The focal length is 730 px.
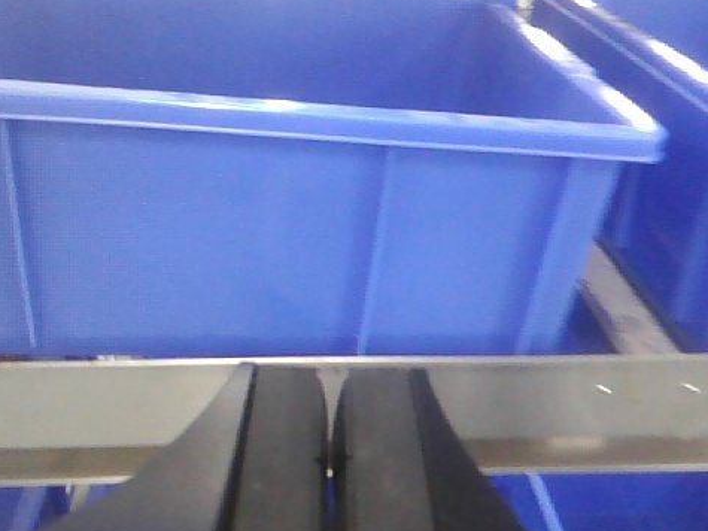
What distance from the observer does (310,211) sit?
0.392m

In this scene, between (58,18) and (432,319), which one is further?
(58,18)

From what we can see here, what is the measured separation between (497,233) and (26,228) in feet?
0.835

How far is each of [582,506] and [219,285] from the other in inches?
31.55

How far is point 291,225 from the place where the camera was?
396 mm

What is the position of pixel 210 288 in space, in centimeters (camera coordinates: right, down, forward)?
(-8.1, 1.3, 41.2)

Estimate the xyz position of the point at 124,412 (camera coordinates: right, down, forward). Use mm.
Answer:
(-130, 83, 415)

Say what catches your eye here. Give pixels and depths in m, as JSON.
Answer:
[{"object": "blue bin", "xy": [227, 231], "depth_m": 0.393}]

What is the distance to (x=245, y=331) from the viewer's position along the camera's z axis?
1.415ft

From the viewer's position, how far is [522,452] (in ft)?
1.499

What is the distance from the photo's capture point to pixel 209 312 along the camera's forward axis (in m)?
0.421

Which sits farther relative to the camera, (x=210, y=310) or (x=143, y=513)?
(x=210, y=310)

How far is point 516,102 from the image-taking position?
1.857 feet

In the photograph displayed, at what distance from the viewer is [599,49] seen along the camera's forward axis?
0.610m

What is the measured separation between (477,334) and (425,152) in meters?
0.129

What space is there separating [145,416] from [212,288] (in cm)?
8.4

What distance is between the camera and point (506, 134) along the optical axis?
1.242 ft

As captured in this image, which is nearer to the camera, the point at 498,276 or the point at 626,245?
the point at 498,276
